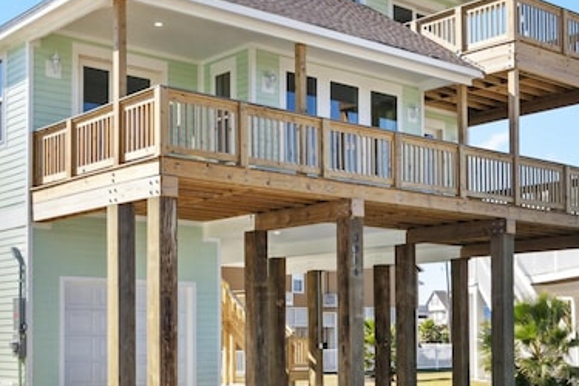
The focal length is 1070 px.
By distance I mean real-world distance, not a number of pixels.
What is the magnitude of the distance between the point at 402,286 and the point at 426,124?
4.59 metres

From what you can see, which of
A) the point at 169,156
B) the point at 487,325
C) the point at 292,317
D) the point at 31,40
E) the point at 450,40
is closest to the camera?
the point at 169,156

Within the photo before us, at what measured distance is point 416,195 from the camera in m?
18.7

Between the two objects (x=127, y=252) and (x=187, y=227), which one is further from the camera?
(x=187, y=227)

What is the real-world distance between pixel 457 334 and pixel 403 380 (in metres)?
3.26

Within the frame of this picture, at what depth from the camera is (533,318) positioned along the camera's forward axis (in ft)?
88.7

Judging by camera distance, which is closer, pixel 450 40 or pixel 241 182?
pixel 241 182

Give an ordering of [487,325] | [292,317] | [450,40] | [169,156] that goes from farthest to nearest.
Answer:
[292,317], [487,325], [450,40], [169,156]

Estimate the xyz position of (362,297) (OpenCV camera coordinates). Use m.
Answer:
(1.18, 1.70, 17.48)

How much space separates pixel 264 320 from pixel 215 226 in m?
2.29

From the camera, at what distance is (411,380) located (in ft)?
71.0

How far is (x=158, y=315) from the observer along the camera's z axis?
14606mm

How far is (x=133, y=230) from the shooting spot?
15.7m

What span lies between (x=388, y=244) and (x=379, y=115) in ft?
12.2

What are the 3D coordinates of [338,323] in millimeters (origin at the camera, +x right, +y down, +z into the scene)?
(798, 2112, 17374)

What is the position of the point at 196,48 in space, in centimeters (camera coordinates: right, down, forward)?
(-171, -266, 1965)

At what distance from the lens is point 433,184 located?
1920cm

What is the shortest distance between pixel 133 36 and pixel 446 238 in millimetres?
7359

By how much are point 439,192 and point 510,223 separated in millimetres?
2051

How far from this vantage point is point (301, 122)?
1702 centimetres

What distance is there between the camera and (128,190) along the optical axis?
15.5m

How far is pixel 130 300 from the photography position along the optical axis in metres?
15.3

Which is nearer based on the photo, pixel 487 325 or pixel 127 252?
pixel 127 252
